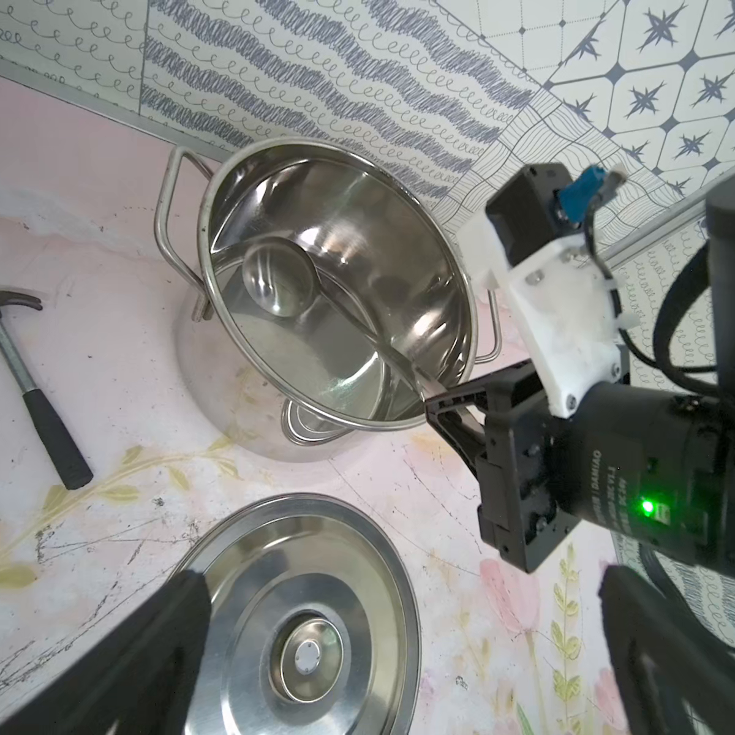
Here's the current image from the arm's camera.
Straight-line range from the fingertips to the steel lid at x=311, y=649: 34 cm.
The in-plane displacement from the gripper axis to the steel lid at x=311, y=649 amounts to 8 cm to the left and 29 cm down.
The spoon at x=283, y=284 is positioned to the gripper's left.
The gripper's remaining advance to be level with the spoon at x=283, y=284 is 31 cm.
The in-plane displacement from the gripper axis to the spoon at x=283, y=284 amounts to 11 cm to the left and 3 cm down.
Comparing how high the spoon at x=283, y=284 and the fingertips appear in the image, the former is higher.
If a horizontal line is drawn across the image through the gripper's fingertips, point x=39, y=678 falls below it.
